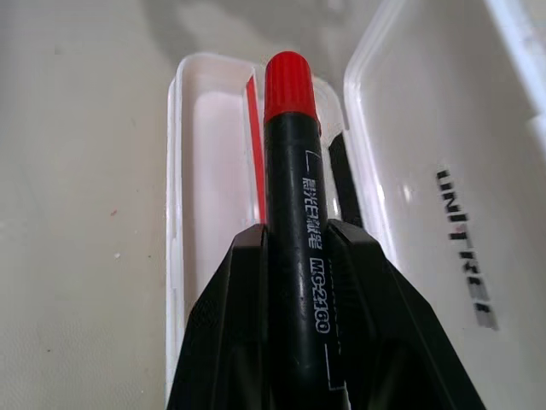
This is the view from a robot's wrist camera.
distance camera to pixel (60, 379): 11.5 cm
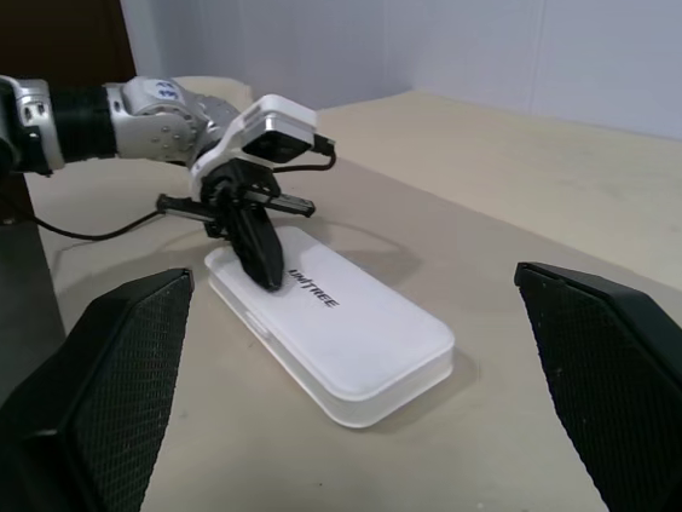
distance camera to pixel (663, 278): 37.6 cm
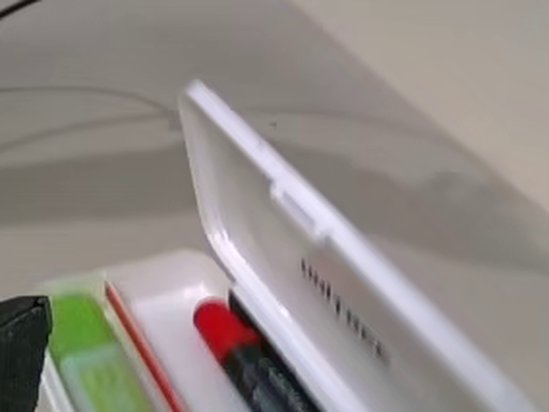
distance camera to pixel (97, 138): 46.8 cm
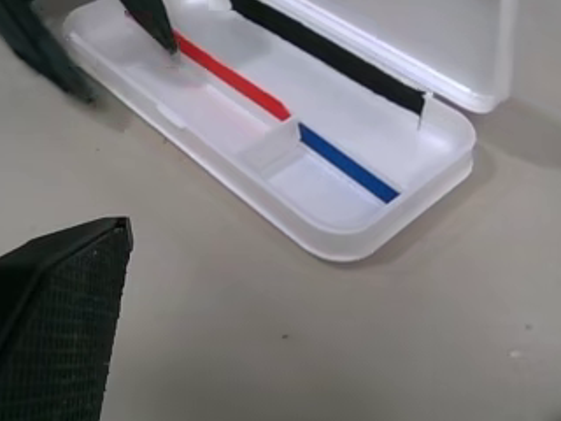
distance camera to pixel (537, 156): 29.1 cm
